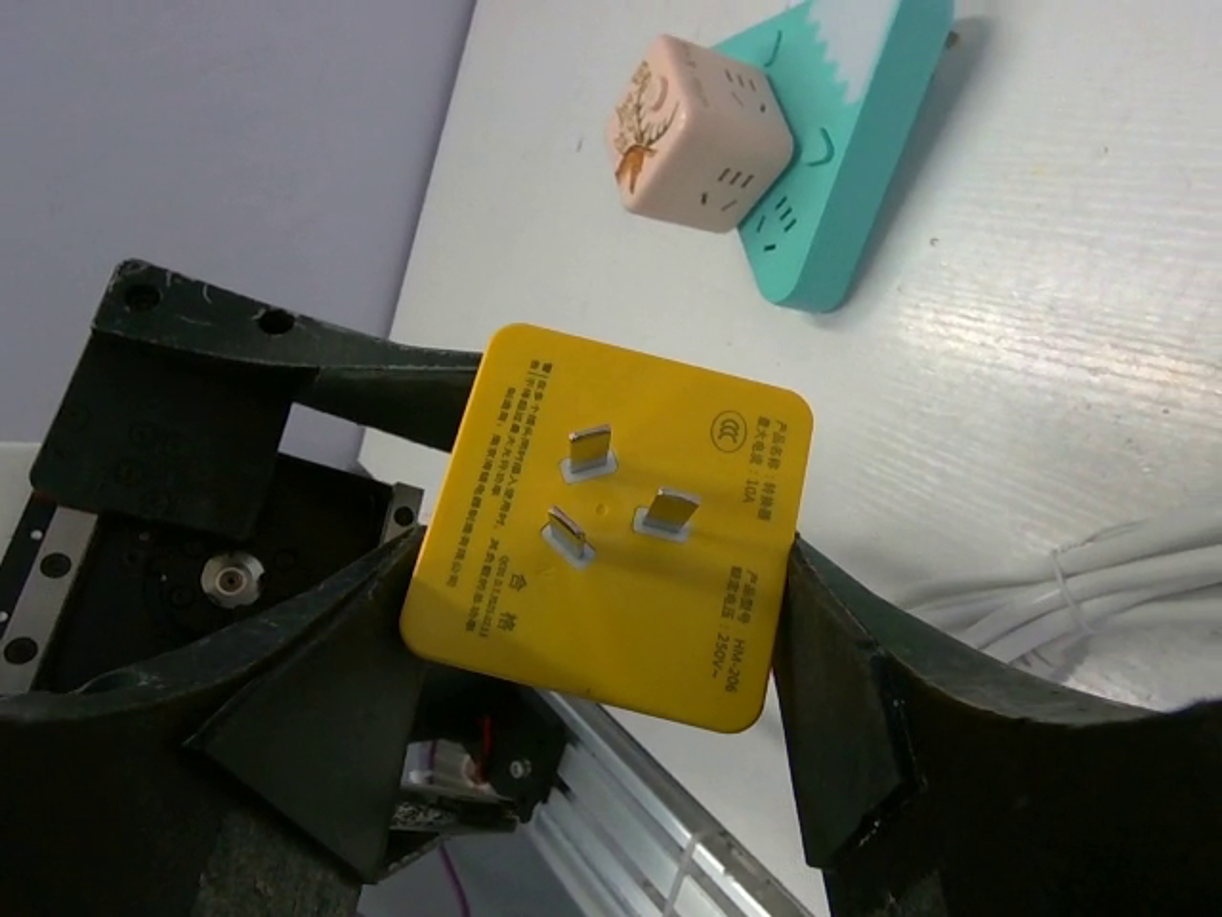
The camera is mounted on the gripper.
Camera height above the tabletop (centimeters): 28.9
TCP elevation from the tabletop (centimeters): 19.1
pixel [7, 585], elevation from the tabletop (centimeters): 27.7
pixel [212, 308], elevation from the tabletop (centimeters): 24.5
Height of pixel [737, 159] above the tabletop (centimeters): 6.3
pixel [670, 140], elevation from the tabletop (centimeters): 9.3
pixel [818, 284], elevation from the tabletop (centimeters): 2.2
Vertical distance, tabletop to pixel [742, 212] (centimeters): 3.8
